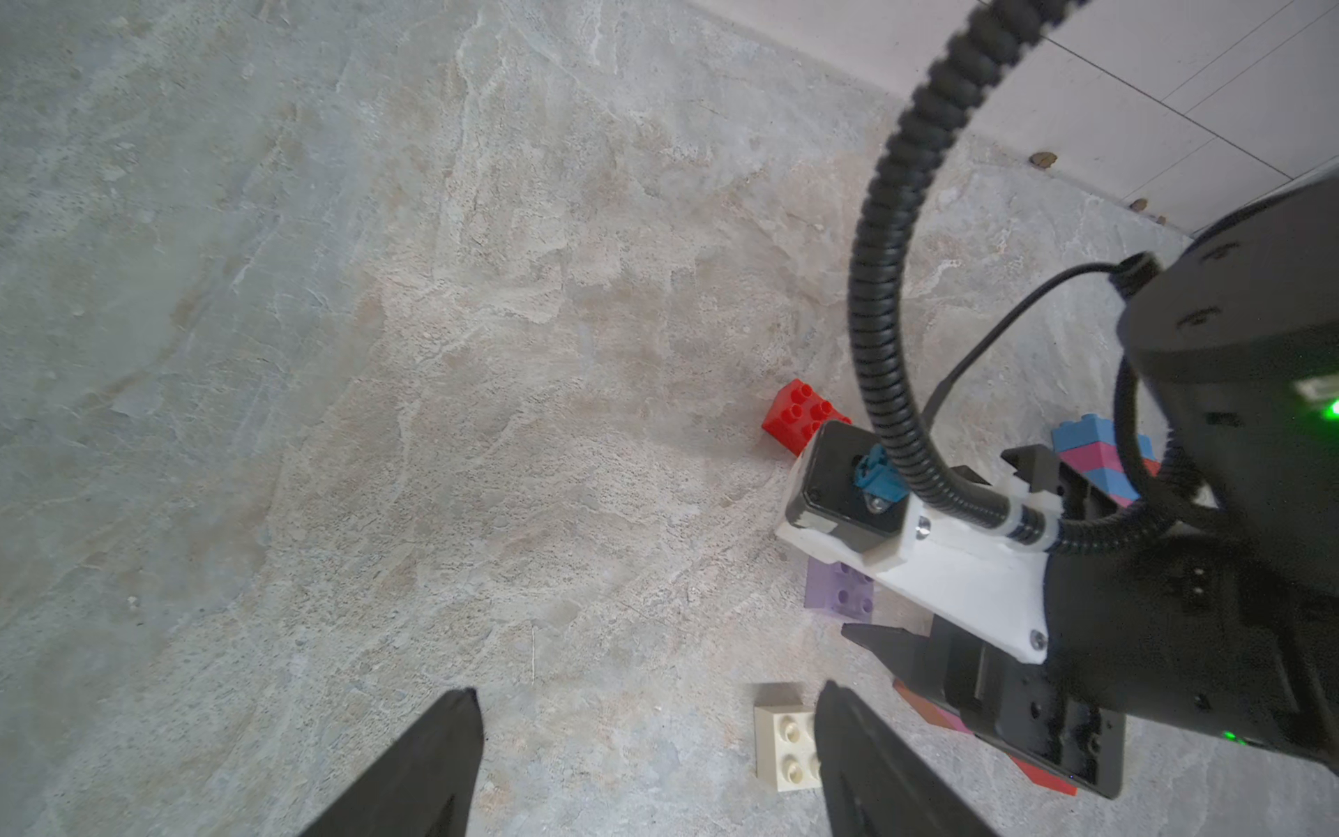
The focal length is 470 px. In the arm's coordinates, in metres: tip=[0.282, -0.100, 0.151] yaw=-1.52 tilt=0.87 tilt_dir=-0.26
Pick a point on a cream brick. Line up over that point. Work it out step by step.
Cream brick: at (787, 740)
Going straight down, the gripper lands at: (552, 655)
Error right in the image ≈ 0.111 m
Error up in the image ≈ -0.037 m
Image right, in the arm's axes = (cos(yaw), sin(yaw)) = (cos(-1.52), sin(-1.52)) = (0.051, -0.999)
Image up, in the arm's axes = (-sin(yaw), cos(yaw)) = (0.999, 0.051)
Move = error right × image right + error up × image up = 0.111 × (0.051, -0.999) + (-0.037) × (0.999, 0.051) = (-0.031, -0.113) m
Target = tip + move = (0.282, -0.100) + (-0.031, -0.113) = (0.251, -0.213) m
Distance to move = √((-0.031)² + (-0.113)²) = 0.117 m
Lined up already (within 0.02 m)? 0.117 ≥ 0.02, so no
